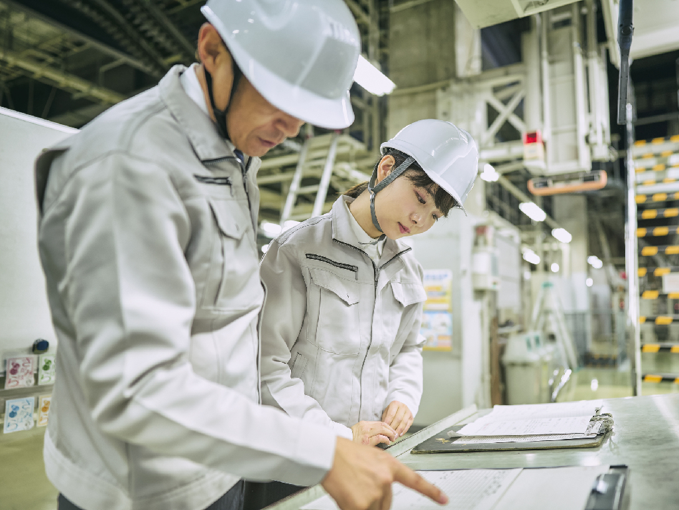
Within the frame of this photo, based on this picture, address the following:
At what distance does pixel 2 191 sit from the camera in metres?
1.98

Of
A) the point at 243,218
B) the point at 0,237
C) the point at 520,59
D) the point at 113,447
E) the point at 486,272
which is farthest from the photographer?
the point at 520,59

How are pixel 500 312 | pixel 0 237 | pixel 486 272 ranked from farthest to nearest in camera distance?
pixel 500 312, pixel 486 272, pixel 0 237

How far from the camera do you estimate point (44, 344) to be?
2.07 meters

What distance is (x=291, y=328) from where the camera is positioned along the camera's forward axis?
5.06 ft

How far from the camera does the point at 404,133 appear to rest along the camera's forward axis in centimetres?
169

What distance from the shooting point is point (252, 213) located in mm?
1106

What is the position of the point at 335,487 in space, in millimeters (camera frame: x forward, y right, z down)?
(753, -6, 374)

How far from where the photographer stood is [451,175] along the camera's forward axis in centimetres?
159

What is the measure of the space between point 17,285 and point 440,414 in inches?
160

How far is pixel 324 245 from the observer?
1.64 m

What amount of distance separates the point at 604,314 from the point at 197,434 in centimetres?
1562

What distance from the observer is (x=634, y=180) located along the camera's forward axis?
507 cm

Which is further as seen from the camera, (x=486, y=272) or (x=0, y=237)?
(x=486, y=272)

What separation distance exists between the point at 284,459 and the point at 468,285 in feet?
15.2

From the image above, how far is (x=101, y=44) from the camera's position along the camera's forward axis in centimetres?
552

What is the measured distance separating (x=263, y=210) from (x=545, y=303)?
7467 millimetres

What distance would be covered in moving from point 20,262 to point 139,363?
1717 mm

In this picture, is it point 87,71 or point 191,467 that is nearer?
point 191,467

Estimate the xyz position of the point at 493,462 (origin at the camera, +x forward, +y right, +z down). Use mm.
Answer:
(1202, 396, 535)

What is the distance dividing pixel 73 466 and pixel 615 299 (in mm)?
15309

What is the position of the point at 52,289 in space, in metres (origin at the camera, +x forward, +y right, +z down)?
(0.88, -0.54, 0.07)

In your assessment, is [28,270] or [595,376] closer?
[28,270]
